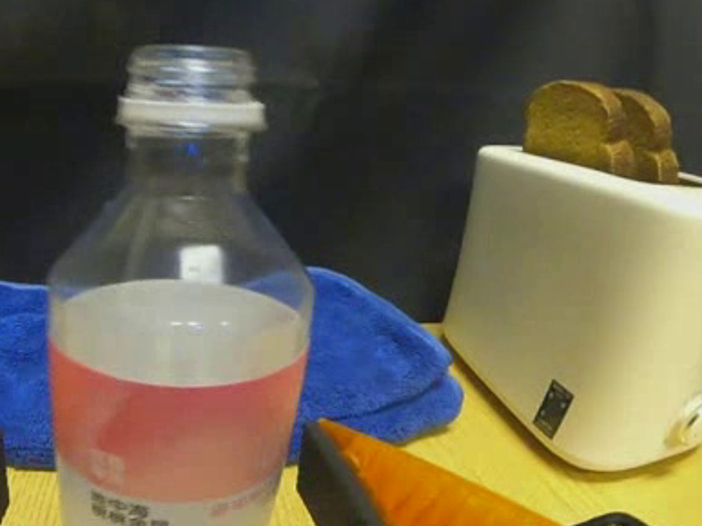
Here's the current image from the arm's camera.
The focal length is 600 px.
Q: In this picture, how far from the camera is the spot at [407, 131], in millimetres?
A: 431 mm or so.
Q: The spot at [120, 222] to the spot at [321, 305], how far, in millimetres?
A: Estimated: 273 mm.
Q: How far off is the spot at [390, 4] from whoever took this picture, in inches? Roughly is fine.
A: 15 in or so.
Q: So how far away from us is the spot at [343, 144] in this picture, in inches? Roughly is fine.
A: 16 in, roughly.
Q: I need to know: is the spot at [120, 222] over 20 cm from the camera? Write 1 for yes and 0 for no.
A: 0
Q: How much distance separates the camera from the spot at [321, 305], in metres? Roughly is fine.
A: That's 0.37 m.
